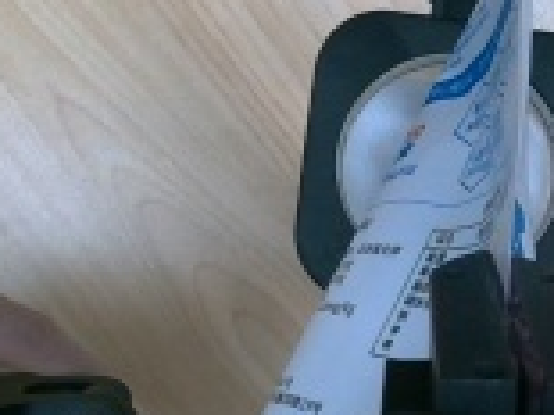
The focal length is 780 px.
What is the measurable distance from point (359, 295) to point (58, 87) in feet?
0.591

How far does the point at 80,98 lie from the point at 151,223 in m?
0.050

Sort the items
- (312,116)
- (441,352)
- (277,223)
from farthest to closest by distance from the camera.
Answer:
(277,223)
(312,116)
(441,352)

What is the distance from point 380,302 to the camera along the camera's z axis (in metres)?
0.145

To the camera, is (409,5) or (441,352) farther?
(409,5)

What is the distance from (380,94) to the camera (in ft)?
0.646

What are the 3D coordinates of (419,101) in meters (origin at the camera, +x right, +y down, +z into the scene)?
(0.037, -0.027, 0.197)

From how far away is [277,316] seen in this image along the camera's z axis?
10.86 inches

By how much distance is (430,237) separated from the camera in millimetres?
146

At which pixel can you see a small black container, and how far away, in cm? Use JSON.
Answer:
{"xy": [344, 94], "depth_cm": 19.7}

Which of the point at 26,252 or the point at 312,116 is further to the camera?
the point at 26,252

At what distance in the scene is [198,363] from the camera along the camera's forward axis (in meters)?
0.279

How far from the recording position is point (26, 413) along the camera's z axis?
0.437 ft

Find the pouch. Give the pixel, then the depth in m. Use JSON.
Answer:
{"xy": [473, 116], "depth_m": 0.150}

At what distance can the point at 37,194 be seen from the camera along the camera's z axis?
0.294 meters

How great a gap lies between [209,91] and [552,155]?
13.6 cm

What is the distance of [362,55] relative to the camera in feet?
0.645

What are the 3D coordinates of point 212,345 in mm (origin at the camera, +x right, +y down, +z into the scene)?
(-21, 49, 278)

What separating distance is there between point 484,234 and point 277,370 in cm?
15.5
